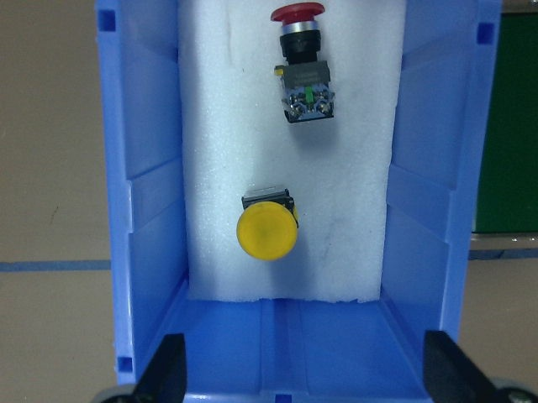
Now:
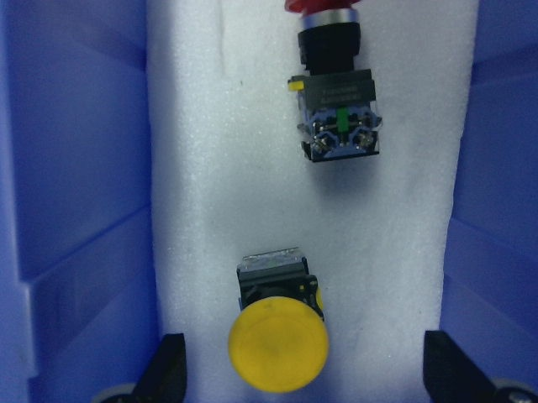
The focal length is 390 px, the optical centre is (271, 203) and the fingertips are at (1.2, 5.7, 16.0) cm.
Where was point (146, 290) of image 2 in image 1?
[180, 214]
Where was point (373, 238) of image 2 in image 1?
[336, 179]
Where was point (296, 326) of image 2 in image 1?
[277, 218]
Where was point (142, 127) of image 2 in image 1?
[176, 101]
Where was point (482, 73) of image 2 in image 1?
[408, 61]
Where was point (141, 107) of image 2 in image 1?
[176, 87]
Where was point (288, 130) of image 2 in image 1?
[276, 103]
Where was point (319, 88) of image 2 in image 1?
[292, 73]
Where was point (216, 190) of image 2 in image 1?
[227, 145]
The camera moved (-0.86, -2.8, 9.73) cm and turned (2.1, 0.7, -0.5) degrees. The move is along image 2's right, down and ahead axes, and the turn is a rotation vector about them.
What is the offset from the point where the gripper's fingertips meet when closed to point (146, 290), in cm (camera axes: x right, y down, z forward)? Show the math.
In image 1: (180, 214)
Lens distortion: small
Corrected for the turn = (180, 214) rotated by (-2.1, -0.7, 0.5) degrees = (175, 228)
Shift in y = 228 - 290 = -62 px
Pixels from centre = 228 - 203 = 25 px
Depth = (focal length × move down - pixels from centre × move ahead) / shift = (390 × (-2.8) - 25 × 9.73) / (-62) = (-1092 - 243.25) / (-62) = -1335.25 / (-62) = 21.5 cm
Right of the camera = (x - centre x) × depth / focal length = (146 - 271) × 21.5 / 390 = -6.9 cm
Down from the camera = (y - centre y) × depth / focal length = (290 - 203) × 21.5 / 390 = 4.8 cm
Offset = (right, down, depth) - fingertips = (-6.9, 4.8, 21.5) - (1.2, 5.7, 16.0) = (-8.1, -0.9, 5.5) cm
Would the fingertips close on that exact spot? no
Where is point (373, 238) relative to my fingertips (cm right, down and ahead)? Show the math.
In image 1: (336, 179)
Lens distortion: small
Corrected for the turn = (336, 179) rotated by (-2.1, -0.7, 0.5) degrees = (331, 194)
Shift in y = 194 - 238 = -44 px
Pixels from centre = 194 - 203 = -9 px
Depth = (focal length × move down - pixels from centre × move ahead) / shift = (390 × (-2.8) - (-9) × 9.73) / (-44) = (-1092 - (-87.57)) / (-44) = -1004.43 / (-44) = 22.8 cm
Right of the camera = (x - centre x) × depth / focal length = (373 - 271) × 22.8 / 390 = 6.0 cm
Down from the camera = (y - centre y) × depth / focal length = (238 - 203) × 22.8 / 390 = 2.0 cm
Offset = (right, down, depth) - fingertips = (6.0, 2.0, 22.8) - (1.2, 5.7, 16.0) = (4.8, -3.7, 6.8) cm
Would the fingertips close on that exact spot? no
